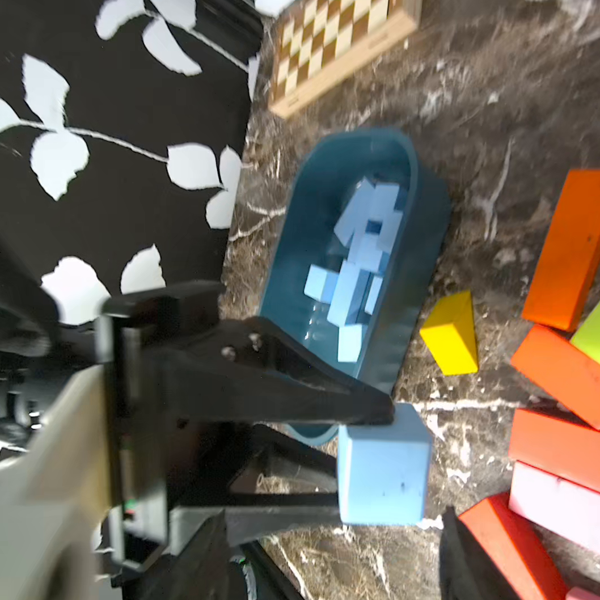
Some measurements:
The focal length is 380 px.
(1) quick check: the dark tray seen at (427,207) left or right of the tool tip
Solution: Right
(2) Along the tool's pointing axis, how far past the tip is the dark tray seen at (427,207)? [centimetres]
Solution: 22 cm
